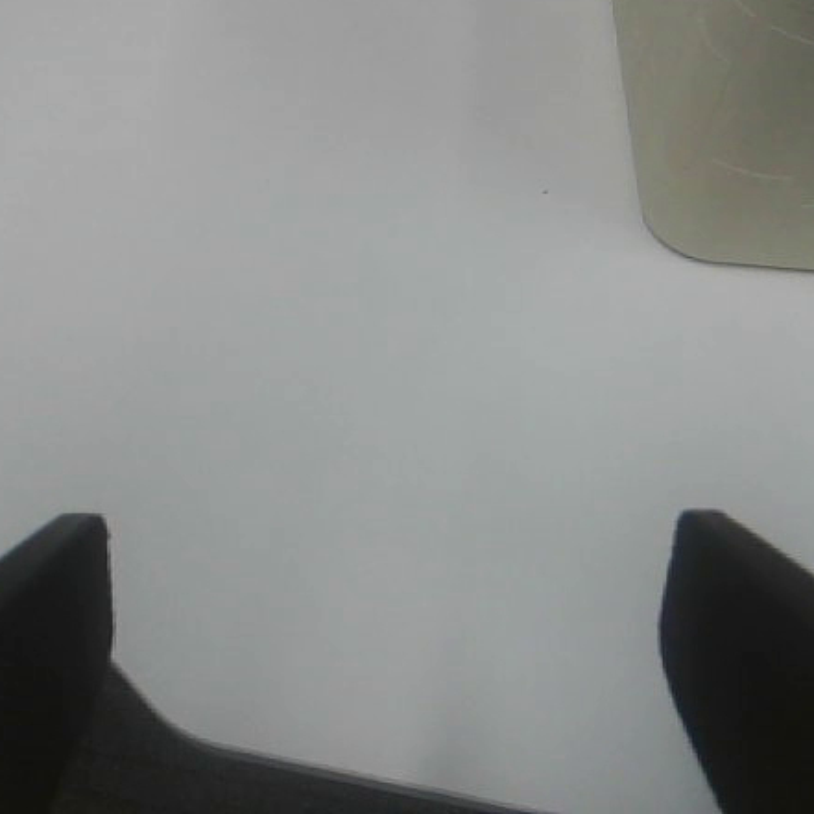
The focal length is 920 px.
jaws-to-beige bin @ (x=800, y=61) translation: right: 0.149 meters / up: 0.047 meters / forward: 0.234 meters
